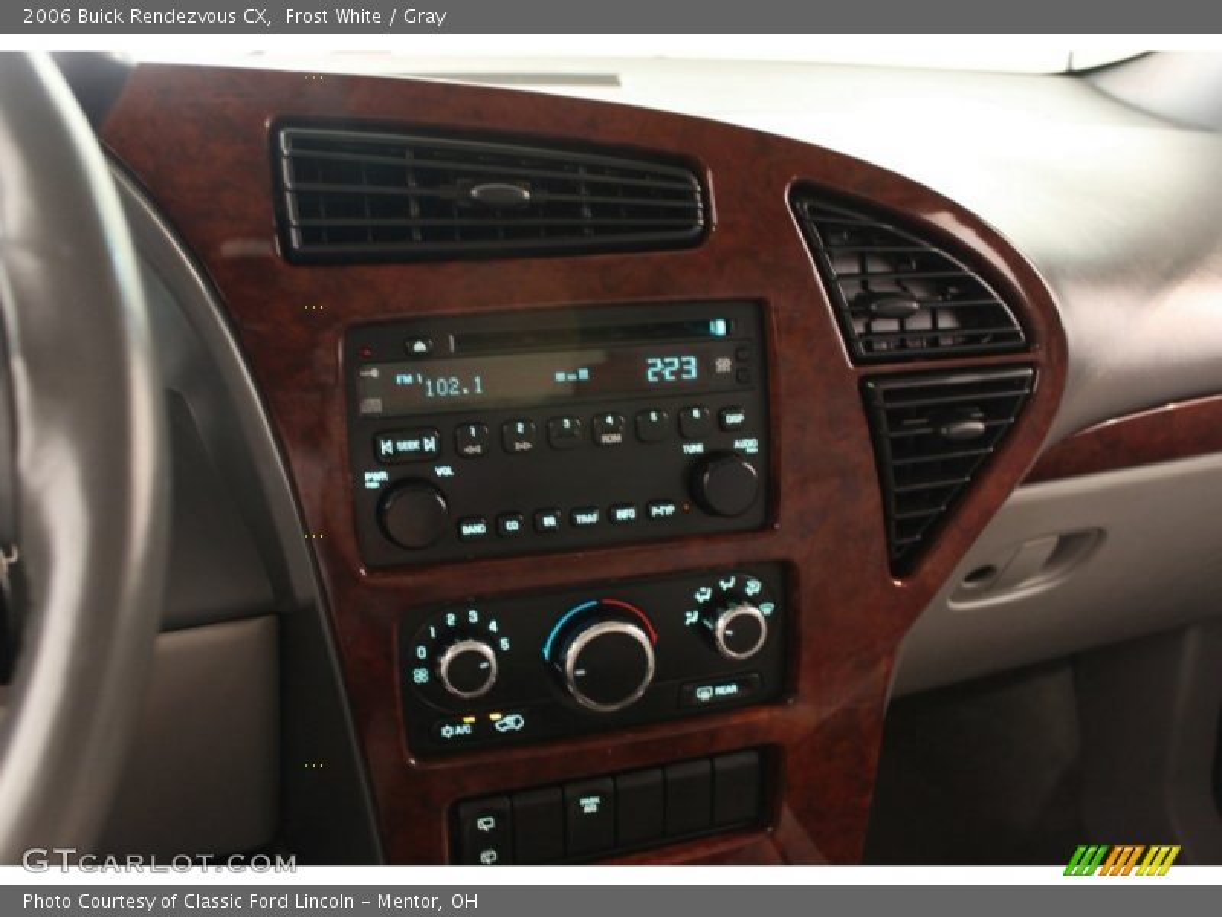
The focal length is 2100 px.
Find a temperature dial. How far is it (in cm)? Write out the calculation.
Position in the image: (604, 654)
Endpoints: (591, 602), (614, 711)
Span in pixels = sqrt((614 - 591)^2 + (711 - 602)^2) = 111 px
Actual span ≈ 5.2 cm
Depth = focal length * actual span / span in pixels = 2100 * 5.2 / 111 = 98.4 cm
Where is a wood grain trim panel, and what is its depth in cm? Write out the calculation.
Position in the image: (807, 433)
Endpoints: (135, 81), (891, 647)
Span in pixels = sqrt((891 - 135)^2 + (647 - 81)^2) = 944 px
Actual span ≈ 44.6 cm
Depth = focal length * actual span / span in pixels = 2100 * 44.6 / 944 = 99.2 cm
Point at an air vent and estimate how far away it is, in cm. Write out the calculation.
Position in the image: (472, 197)
Endpoints: (283, 191), (704, 210)
Span in pixels = sqrt((704 - 283)^2 + (210 - 191)^2) = 421 px
Actual span ≈ 18.9 cm
Depth = focal length * actual span / span in pixels = 2100 * 18.9 / 421 = 94.3 cm
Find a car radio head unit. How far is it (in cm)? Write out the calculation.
Position in the image: (556, 428)
Endpoints: (352, 450), (767, 407)
Span in pixels = sqrt((767 - 352)^2 + (450 - 407)^2) = 417 px
Actual span ≈ 19.3 cm
Depth = focal length * actual span / span in pixels = 2100 * 19.3 / 417 = 97.2 cm
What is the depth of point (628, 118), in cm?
96.4
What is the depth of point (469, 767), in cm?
100.7
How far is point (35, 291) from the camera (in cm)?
72.8
